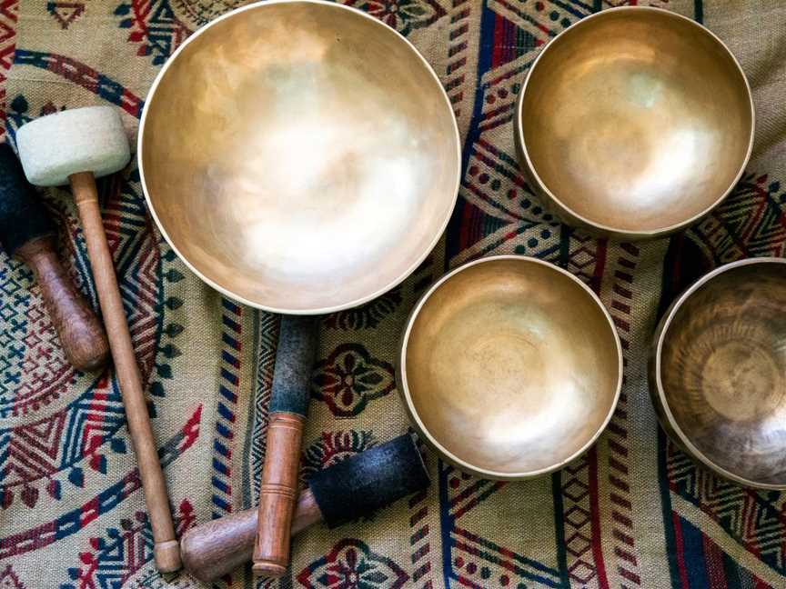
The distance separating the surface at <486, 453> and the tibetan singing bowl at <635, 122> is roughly 27.2 centimeters.
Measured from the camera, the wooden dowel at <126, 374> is 87.4 centimeters away.
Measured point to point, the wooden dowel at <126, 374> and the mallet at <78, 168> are 14.9 centimeters apart.
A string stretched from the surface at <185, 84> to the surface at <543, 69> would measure 25.9 centimeters.
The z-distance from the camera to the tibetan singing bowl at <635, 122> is 92.3 centimeters.
